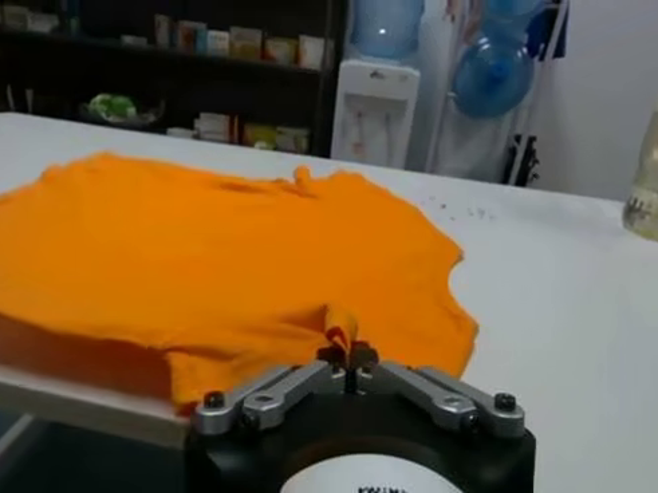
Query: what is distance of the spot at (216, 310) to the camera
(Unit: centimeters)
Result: 35.7
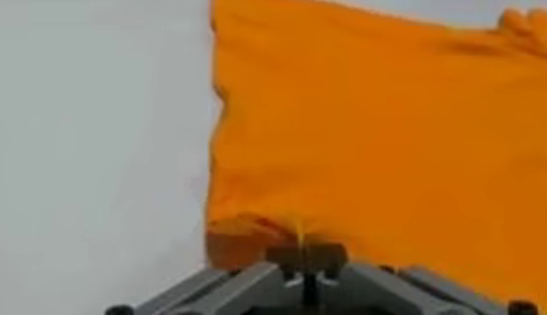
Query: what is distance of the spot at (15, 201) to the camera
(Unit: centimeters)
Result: 31.9
